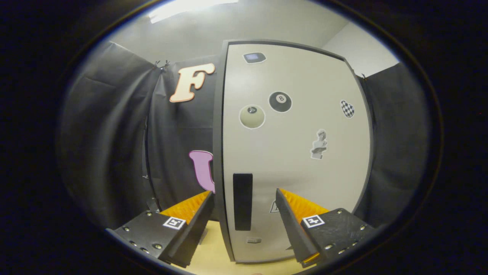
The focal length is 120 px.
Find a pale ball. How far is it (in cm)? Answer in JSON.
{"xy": [252, 117], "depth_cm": 20.9}
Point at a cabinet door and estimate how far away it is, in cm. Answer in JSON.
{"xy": [305, 183], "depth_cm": 20.3}
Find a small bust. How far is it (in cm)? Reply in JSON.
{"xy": [319, 144], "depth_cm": 20.8}
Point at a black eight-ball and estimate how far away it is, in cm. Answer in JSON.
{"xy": [280, 102], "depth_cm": 21.2}
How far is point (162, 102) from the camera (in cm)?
63.3
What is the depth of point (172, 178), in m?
0.63
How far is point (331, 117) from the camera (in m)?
0.21
